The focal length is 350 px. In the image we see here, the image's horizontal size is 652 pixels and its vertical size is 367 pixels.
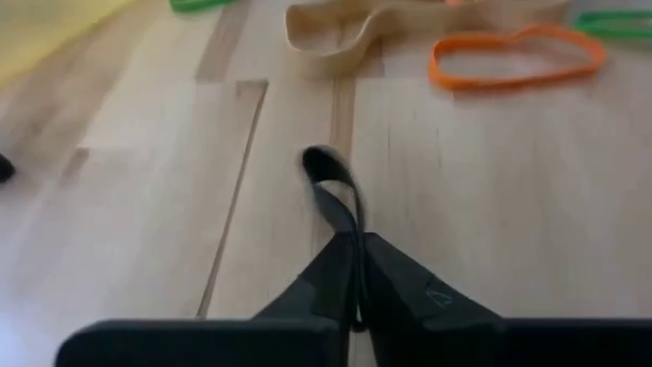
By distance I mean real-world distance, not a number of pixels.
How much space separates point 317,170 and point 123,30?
0.175 m

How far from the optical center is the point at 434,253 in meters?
0.118

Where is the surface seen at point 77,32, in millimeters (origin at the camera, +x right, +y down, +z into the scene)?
(-158, -96, 220)

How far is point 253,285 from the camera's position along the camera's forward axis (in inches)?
4.66

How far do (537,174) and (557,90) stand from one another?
4.9 cm

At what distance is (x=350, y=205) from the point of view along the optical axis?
0.433 feet

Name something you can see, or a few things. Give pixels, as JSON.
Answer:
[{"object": "black rubber band", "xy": [333, 188]}]

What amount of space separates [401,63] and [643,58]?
0.352 ft

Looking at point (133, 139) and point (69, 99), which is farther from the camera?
point (69, 99)

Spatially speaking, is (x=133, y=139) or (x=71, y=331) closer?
(x=71, y=331)

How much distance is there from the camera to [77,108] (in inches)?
7.19

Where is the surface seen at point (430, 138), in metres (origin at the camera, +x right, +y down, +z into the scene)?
(0.043, -0.019, 0.145)

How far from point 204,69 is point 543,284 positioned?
0.596 ft

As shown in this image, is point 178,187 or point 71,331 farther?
point 178,187

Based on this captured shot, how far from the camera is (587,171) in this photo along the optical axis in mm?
128

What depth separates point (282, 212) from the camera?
133 millimetres

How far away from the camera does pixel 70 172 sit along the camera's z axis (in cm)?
15.8

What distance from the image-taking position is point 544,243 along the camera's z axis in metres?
0.115
